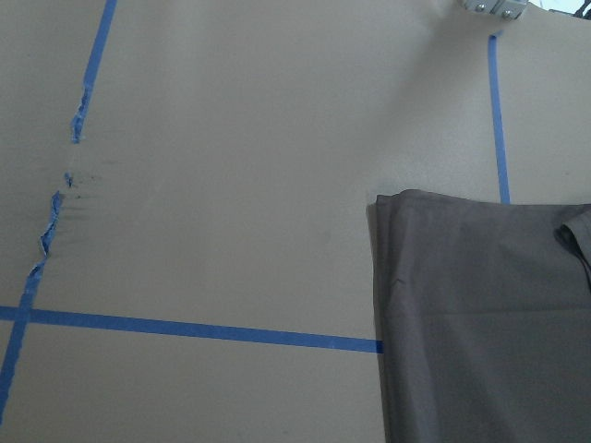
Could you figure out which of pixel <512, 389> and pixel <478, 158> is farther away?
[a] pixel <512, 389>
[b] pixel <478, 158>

[b] pixel <478, 158>

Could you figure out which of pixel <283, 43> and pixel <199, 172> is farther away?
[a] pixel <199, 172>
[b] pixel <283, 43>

[b] pixel <283, 43>

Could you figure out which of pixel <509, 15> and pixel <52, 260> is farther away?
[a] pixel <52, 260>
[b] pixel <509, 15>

[b] pixel <509, 15>

